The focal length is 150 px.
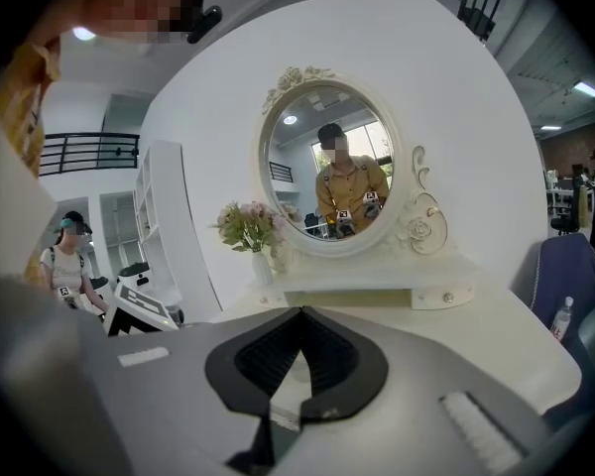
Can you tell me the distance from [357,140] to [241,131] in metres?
0.498

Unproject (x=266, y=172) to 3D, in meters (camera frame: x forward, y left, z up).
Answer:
(0.548, 0.123, 0.257)

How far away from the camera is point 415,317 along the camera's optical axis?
0.912 feet

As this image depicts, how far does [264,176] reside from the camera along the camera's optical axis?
546 mm

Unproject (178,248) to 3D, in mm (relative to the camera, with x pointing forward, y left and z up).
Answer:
(844, 785, -73)

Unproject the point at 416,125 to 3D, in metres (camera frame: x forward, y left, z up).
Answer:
(0.283, -0.330, 0.310)

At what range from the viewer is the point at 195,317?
849 millimetres

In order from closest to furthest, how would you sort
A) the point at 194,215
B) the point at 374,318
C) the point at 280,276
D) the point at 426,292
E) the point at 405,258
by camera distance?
the point at 426,292 → the point at 374,318 → the point at 405,258 → the point at 280,276 → the point at 194,215

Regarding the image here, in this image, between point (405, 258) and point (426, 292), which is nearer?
point (426, 292)

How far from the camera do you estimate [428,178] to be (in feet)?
1.003

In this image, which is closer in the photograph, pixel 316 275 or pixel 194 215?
pixel 316 275

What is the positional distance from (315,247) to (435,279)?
1.184 feet

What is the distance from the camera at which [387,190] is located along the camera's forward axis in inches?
14.80

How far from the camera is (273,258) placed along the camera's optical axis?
0.600 m

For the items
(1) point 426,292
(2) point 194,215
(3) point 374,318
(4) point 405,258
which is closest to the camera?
(1) point 426,292

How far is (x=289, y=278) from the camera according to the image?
21.53 inches

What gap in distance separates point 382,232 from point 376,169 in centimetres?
18.8

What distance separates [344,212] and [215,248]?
777 millimetres

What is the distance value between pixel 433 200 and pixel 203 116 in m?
1.222

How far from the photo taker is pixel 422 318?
0.264m

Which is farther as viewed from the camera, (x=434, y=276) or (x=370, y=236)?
(x=370, y=236)

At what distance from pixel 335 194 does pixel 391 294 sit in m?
0.362

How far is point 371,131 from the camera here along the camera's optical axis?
35.7 cm
